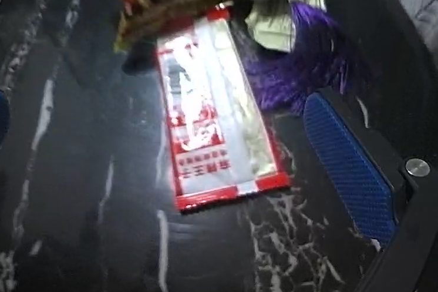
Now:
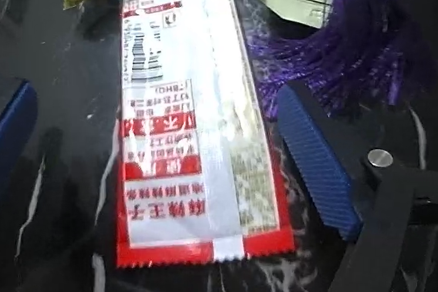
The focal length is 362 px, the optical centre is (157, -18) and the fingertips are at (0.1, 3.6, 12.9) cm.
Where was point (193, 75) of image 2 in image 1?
[211, 87]
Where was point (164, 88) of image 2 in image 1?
[194, 96]
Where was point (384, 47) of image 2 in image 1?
[333, 60]
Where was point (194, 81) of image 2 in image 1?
[213, 90]
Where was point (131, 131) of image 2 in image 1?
[176, 124]
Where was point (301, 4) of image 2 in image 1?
[277, 37]
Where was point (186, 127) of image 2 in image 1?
[211, 117]
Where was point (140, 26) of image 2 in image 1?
[172, 59]
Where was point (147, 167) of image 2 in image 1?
[189, 144]
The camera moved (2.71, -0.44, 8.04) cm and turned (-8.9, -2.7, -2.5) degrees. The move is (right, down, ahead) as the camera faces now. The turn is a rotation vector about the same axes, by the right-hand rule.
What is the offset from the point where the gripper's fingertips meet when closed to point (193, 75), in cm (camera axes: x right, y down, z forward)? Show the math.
In image 1: (211, 87)
Lens distortion: small
Corrected for the turn = (211, 87) rotated by (8.9, 2.7, 2.5) degrees = (223, 31)
Shift in y = 31 - 75 = -44 px
Pixels from centre = 31 - (-18) = 49 px
Depth = (focal length * move down - pixels from centre * move ahead) / shift = (362 * (-0.44) - 49 * 8.04) / (-44) = (-159.28 - 393.96) / (-44) = -553.24 / (-44) = 12.6 cm
Right of the camera = (x - centre x) * depth / focal length = (193 - 157) * 12.6 / 362 = 1.3 cm
Down from the camera = (y - centre y) * depth / focal length = (75 - (-18)) * 12.6 / 362 = 3.2 cm
From the fingertips = (right, down, depth) - fingertips = (1.3, 3.2, 12.6) - (0.1, 3.6, 12.9) = (1.2, -0.4, -0.3) cm
Would the fingertips close on that exact spot? yes
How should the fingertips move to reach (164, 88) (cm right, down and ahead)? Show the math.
In image 1: (194, 96)
Lens distortion: small
Corrected for the turn = (194, 96) rotated by (8.9, 2.7, 2.5) degrees = (206, 39)
Shift in y = 39 - 88 = -49 px
Pixels from centre = 39 - (-18) = 57 px
Depth = (focal length * move down - pixels from centre * move ahead) / shift = (362 * (-0.44) - 57 * 8.04) / (-49) = (-159.28 - 458.28) / (-49) = -617.56 / (-49) = 12.6 cm
Right of the camera = (x - centre x) * depth / focal length = (164 - 157) * 12.6 / 362 = 0.2 cm
Down from the camera = (y - centre y) * depth / focal length = (88 - (-18)) * 12.6 / 362 = 3.7 cm
From the fingertips = (right, down, depth) - fingertips = (0.2, 3.7, 12.6) - (0.1, 3.6, 12.9) = (0.1, 0.1, -0.3) cm
Would the fingertips close on that exact spot? yes
